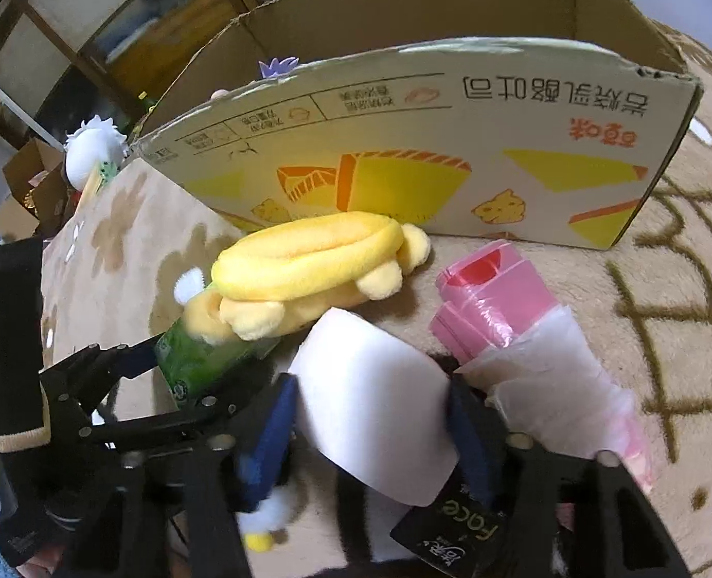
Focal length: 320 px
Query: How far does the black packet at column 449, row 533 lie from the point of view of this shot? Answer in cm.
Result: About 9.6 centimeters from the camera.
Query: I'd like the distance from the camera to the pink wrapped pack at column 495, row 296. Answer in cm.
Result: It's 12.2 centimeters away.
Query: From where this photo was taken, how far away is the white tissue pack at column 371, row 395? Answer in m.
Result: Somewhere near 0.100 meters.
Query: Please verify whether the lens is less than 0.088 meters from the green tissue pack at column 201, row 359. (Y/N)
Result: N
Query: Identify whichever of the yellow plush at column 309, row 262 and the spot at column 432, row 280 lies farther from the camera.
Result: The spot at column 432, row 280, it's more distant.
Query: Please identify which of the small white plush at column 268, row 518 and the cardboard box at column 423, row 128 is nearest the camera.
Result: The cardboard box is the nearer one.
